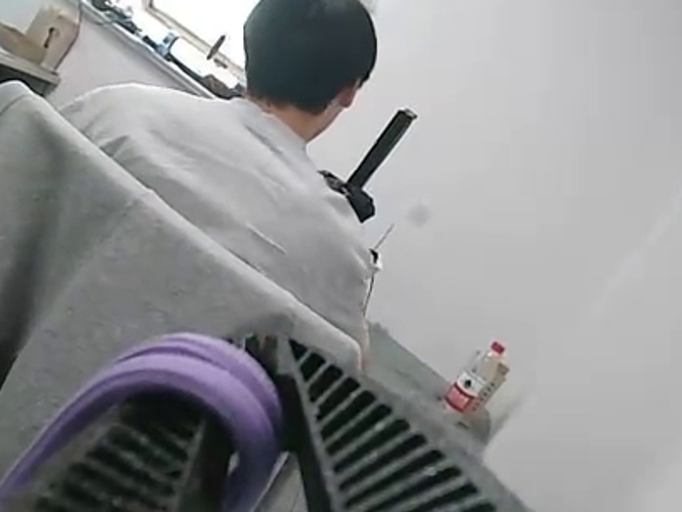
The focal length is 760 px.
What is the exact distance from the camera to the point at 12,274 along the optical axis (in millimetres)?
754

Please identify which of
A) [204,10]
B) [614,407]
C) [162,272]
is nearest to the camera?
[162,272]

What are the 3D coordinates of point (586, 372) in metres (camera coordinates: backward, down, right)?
(-1.787, 0.269, 0.567)

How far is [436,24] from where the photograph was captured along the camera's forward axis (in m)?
1.992

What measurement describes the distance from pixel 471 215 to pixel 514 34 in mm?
486

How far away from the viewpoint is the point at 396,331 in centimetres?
198.5

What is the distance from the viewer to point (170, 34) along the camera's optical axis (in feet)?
7.483

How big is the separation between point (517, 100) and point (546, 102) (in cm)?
7.0

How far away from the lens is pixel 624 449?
158.0 centimetres

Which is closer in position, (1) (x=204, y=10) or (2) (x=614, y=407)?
(2) (x=614, y=407)

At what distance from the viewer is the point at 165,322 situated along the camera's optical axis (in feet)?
2.358

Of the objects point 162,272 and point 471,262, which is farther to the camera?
point 471,262

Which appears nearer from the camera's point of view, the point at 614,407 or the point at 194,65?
the point at 614,407

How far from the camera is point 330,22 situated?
0.944 m

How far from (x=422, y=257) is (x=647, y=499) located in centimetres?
78.0

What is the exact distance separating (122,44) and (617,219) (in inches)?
60.06

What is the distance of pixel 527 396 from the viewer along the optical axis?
6.252 ft

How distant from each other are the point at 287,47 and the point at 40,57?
164.1 centimetres

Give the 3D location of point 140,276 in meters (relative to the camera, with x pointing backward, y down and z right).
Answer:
(-0.721, 0.019, -0.193)

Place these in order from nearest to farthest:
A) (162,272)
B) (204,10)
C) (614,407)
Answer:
(162,272) < (614,407) < (204,10)

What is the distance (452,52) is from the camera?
197.8 cm

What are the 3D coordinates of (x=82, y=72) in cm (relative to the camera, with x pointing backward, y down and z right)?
(-231.2, -57.5, -81.1)

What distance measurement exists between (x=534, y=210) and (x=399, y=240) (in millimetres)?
350
